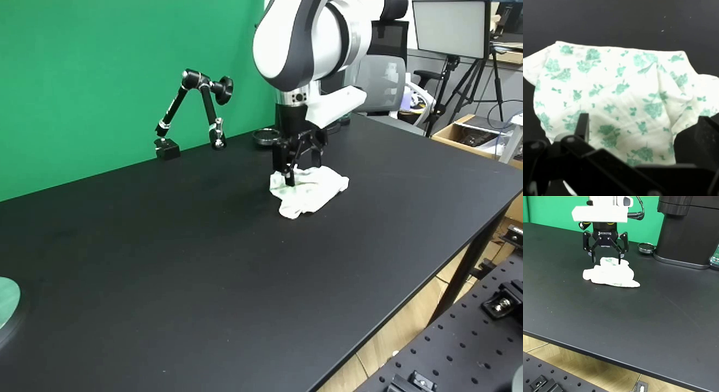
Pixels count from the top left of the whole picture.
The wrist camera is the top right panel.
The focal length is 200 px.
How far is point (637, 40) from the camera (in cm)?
20.4
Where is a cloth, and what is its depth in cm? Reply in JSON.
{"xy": [616, 93], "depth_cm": 16.3}
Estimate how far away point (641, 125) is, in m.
0.164
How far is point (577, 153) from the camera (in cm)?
10.2
